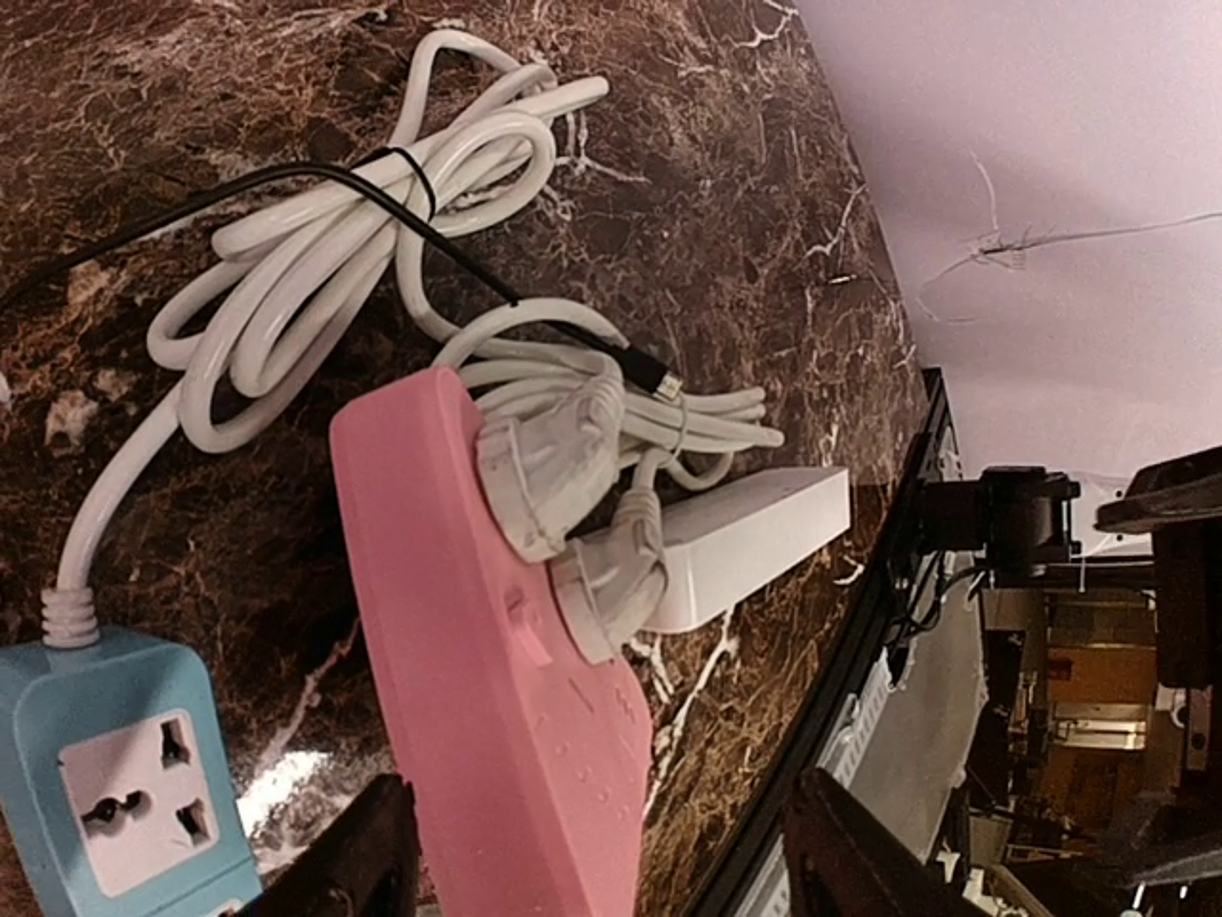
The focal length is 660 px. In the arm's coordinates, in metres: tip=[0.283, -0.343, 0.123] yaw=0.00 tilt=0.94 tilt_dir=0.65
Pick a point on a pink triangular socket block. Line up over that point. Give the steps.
Pink triangular socket block: pixel (520, 740)
Where the gripper would land: (508, 770)
Offset right in the picture ~ 0.004 m
Offset up in the picture ~ 0.005 m
Picture right, in the arm's axes = (cos(yaw), sin(yaw)) = (cos(0.00), sin(0.00)) = (1.000, 0.000)
Picture up, in the arm's axes = (-sin(yaw), cos(yaw)) = (0.000, 1.000)
Move = offset right * picture right + offset up * picture up = 0.004 * (1.000, 0.000) + 0.005 * (0.000, 1.000) = (0.004, 0.005) m
Goal = tip + move = (0.283, -0.343) + (0.004, 0.005) = (0.287, -0.338) m
Distance to move = sqrt(0.004**2 + 0.005**2) = 0.006 m
Lined up before the move (within 0.02 m)? 0.006 < 0.02, so yes
